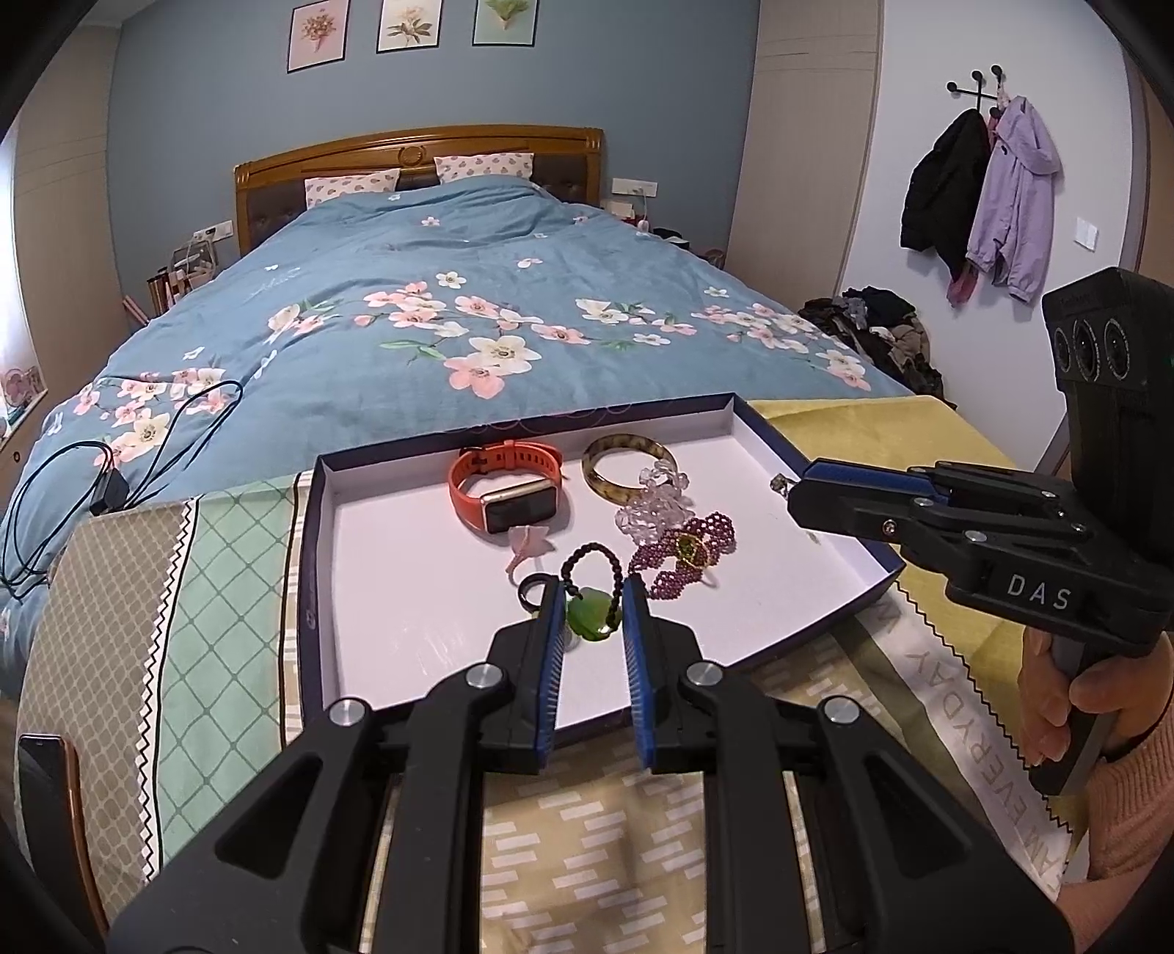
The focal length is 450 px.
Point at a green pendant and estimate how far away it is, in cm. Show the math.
Position in the image: (588, 607)
Edges: (587, 587), (591, 641)
Size in the image = sqrt((591 - 587)^2 + (641 - 587)^2) = 54 px
True size: about 1.6 cm
Depth = focal length * true size / size in the image = 450 * 1.6 / 54 = 13.3 cm
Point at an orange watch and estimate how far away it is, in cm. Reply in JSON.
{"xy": [523, 505], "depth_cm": 24.1}
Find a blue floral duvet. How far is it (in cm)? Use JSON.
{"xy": [401, 332], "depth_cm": 53.7}
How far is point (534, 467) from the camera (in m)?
0.287
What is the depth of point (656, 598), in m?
0.223
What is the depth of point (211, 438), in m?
0.390
